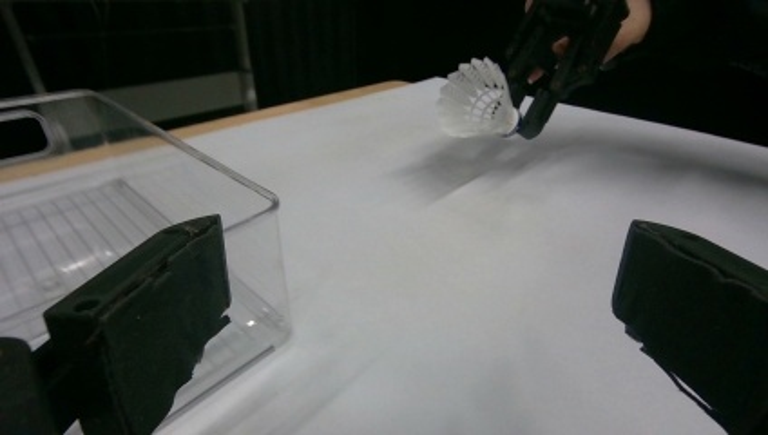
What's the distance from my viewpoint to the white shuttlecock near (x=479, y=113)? Roughly 33.0 centimetres
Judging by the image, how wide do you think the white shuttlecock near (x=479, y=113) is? Roughly 5.8 centimetres
